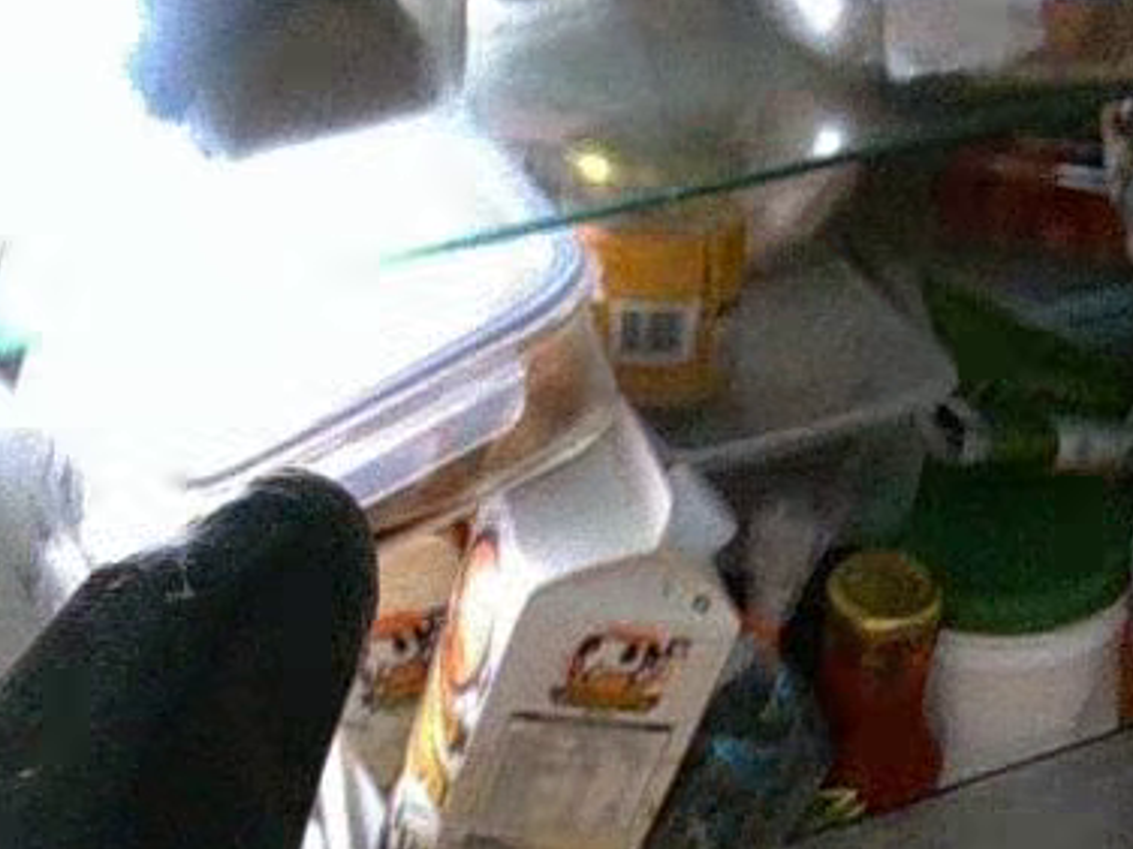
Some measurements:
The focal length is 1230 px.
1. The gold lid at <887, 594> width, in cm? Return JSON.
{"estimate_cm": 3.6}
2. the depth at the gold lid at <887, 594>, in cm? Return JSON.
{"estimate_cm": 40.6}
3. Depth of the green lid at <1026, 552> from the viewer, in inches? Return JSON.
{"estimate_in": 17.0}
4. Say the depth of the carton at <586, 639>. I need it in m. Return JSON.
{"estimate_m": 0.352}
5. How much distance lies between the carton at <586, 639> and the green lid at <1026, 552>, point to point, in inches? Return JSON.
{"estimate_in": 6.7}
